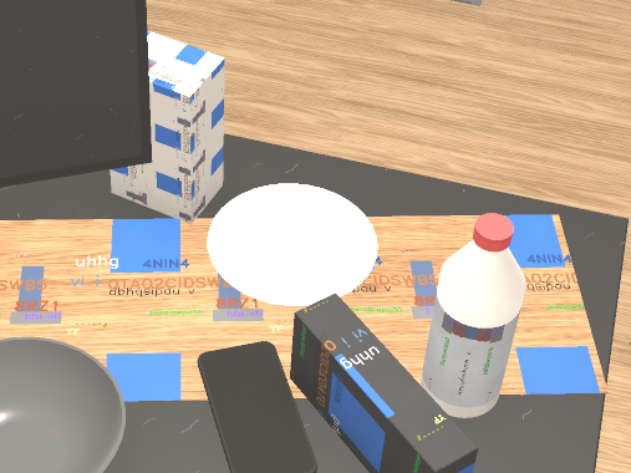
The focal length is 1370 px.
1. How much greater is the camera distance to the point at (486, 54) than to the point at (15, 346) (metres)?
1.49
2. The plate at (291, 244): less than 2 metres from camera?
yes
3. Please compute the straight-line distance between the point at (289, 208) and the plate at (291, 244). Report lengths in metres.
0.04
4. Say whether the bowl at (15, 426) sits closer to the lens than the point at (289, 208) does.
yes
